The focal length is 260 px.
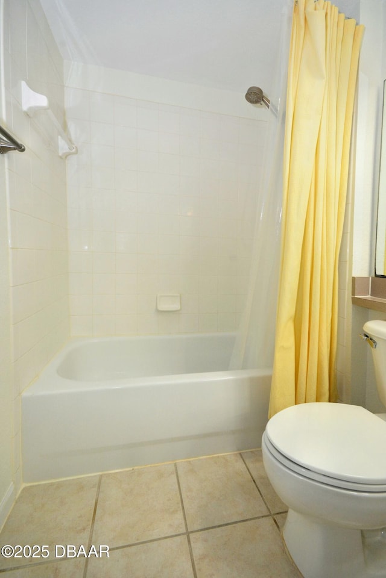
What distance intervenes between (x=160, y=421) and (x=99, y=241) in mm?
1274

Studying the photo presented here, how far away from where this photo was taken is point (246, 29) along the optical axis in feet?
4.63

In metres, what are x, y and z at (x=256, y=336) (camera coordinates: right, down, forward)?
(0.33, 0.25, 1.34)

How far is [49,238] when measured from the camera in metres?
1.43

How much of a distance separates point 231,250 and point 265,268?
33.8 inches

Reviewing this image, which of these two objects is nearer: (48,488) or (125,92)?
(48,488)

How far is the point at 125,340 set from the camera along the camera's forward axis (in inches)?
73.7

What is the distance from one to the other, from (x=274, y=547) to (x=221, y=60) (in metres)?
2.48

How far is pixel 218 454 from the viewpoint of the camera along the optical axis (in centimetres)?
130

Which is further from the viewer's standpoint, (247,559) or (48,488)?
(48,488)

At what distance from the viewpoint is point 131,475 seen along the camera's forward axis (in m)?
1.17

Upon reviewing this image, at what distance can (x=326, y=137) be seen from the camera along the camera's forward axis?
1120 millimetres

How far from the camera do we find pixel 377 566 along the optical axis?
0.78m

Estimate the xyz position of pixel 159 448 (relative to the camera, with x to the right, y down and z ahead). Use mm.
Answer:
(-160, 768, 1225)

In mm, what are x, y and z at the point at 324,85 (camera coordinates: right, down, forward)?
(550, -854, 1071)

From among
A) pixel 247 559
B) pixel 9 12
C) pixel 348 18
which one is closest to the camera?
pixel 247 559

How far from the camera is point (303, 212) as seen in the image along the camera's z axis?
111 cm

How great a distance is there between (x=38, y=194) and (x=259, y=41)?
1522 millimetres

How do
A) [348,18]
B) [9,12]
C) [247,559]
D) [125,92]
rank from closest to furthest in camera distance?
1. [247,559]
2. [9,12]
3. [348,18]
4. [125,92]

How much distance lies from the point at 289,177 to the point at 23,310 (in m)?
1.29

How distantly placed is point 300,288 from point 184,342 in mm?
1055

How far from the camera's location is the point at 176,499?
3.44ft
